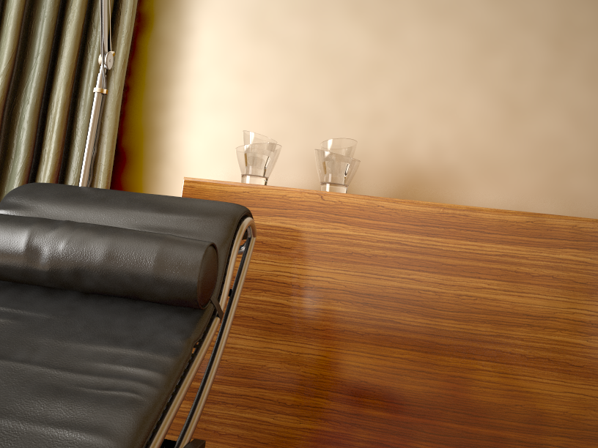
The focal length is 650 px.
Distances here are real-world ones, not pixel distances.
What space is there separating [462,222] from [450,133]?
1.85 ft

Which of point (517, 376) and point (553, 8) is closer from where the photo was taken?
point (517, 376)

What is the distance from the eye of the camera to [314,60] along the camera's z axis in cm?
245

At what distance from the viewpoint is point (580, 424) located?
182 cm

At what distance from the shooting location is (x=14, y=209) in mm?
1447

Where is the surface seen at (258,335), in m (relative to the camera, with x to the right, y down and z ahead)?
(-0.12, 0.33, 1.96)

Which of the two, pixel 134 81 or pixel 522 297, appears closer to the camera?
pixel 522 297

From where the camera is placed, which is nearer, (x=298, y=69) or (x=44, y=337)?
(x=44, y=337)

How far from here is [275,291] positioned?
196 cm

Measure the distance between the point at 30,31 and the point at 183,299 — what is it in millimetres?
1429

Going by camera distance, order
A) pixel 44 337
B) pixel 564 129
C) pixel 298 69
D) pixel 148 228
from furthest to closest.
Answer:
pixel 298 69
pixel 564 129
pixel 148 228
pixel 44 337

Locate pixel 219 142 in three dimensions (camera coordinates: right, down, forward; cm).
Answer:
(-31, -32, 248)

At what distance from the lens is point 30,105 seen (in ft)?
7.00

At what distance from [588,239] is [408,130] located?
771 mm

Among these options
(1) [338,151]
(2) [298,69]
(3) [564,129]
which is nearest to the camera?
(1) [338,151]

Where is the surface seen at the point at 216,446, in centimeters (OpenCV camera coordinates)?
(-24, 64, 195)

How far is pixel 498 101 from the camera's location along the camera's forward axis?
234 centimetres

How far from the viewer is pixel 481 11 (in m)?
2.37

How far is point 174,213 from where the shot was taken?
1.42m

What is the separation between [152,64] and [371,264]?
49.7 inches

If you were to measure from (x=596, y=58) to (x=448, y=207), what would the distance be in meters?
0.93

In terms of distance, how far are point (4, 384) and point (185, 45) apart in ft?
5.68

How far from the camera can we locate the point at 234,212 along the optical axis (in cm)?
144
